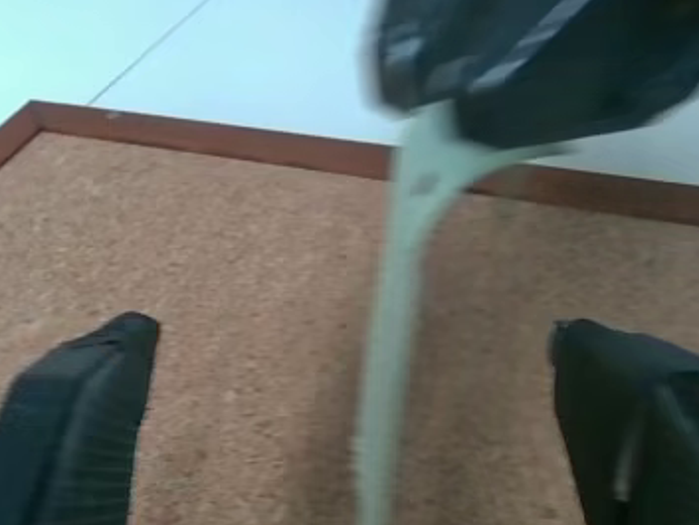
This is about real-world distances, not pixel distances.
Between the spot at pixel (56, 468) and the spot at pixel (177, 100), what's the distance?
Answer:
about 287 millimeters
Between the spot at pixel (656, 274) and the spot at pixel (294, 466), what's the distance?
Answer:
about 117 millimeters
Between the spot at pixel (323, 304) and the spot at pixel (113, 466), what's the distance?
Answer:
about 138 millimeters
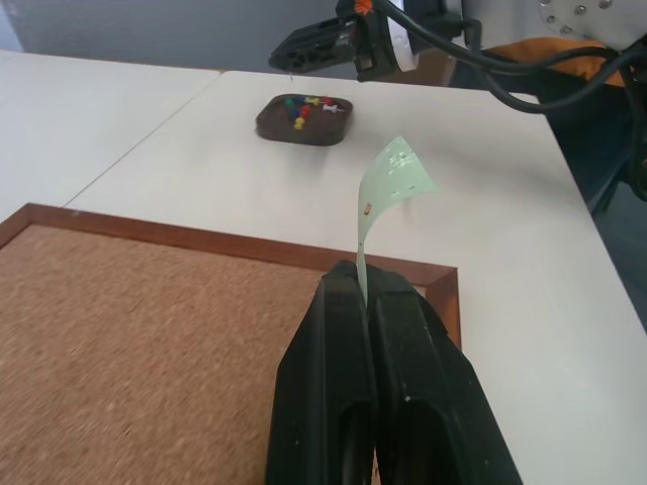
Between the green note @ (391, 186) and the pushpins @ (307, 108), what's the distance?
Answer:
about 332 millimeters
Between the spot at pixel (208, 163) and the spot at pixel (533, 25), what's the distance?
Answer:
about 264 millimeters
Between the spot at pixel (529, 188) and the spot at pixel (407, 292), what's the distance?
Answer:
about 305 millimeters
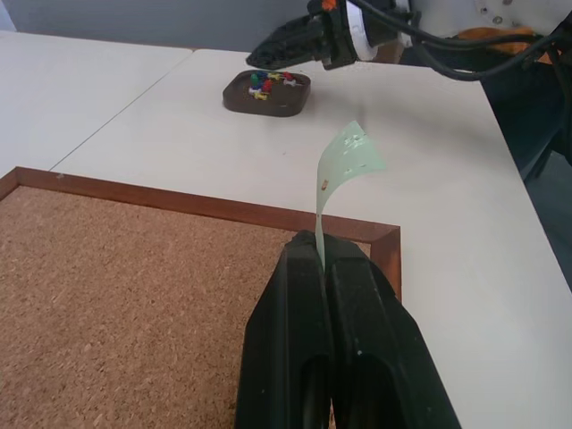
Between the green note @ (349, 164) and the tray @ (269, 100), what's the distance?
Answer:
about 296 millimeters
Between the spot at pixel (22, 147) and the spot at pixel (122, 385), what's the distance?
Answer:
about 272 millimeters
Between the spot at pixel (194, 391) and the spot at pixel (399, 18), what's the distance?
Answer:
about 283 millimeters
